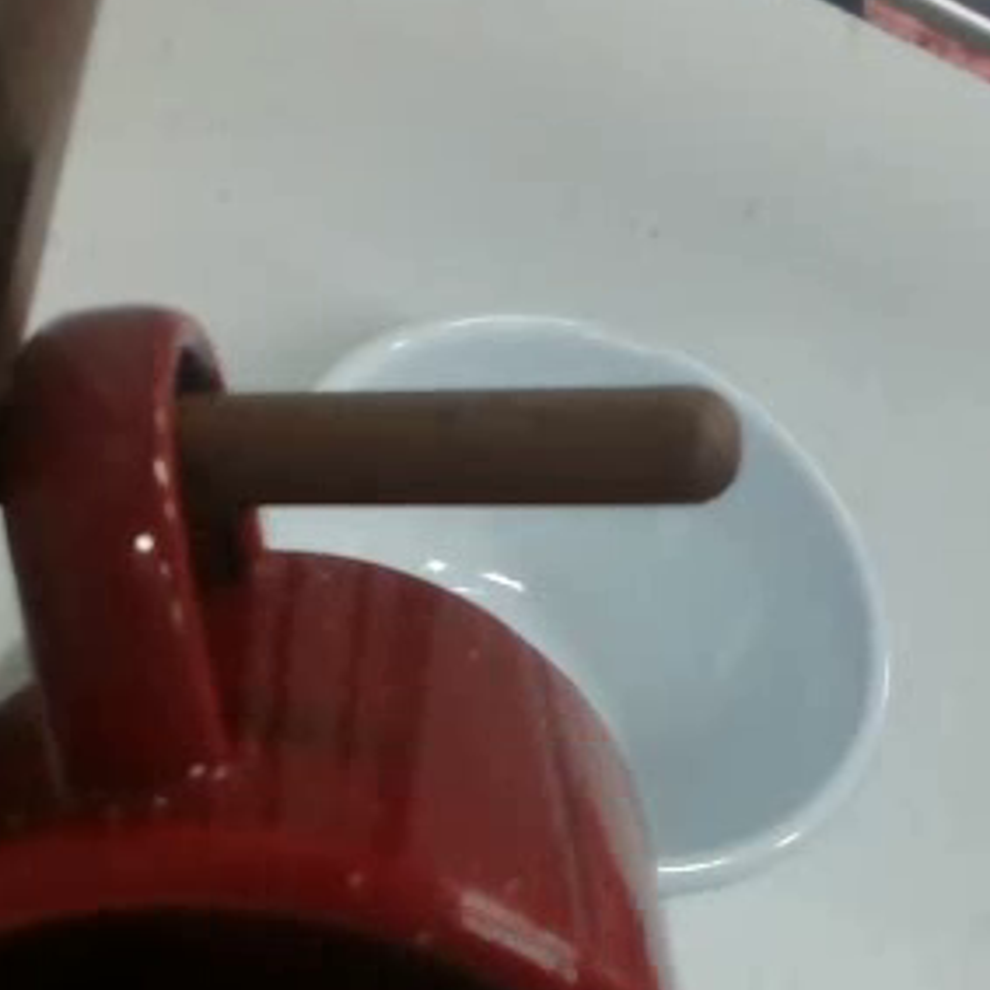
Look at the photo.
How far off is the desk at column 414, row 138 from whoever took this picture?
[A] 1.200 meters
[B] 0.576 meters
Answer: B
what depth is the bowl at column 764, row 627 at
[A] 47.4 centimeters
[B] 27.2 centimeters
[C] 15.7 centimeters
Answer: A
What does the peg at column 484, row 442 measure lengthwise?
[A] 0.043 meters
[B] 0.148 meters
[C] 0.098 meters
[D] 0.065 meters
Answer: A
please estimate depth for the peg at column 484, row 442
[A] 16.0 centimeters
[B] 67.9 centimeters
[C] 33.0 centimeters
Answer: A
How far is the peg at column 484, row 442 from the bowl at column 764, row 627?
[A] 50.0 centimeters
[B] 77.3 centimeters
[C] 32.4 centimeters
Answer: C
